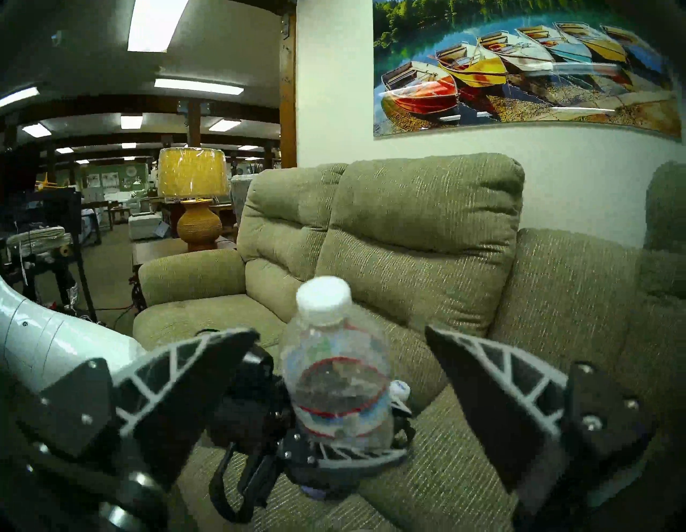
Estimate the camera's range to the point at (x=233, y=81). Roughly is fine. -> 135 inches
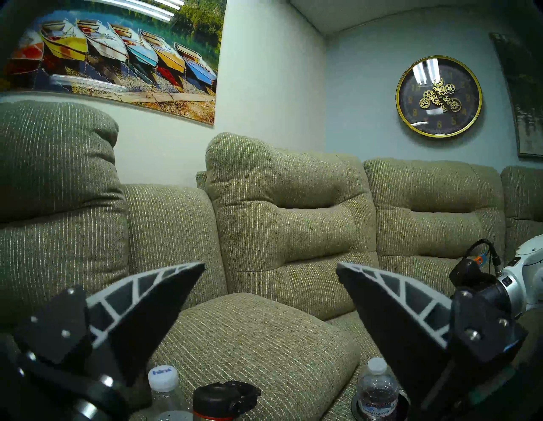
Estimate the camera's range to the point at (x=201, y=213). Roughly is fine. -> 26 inches
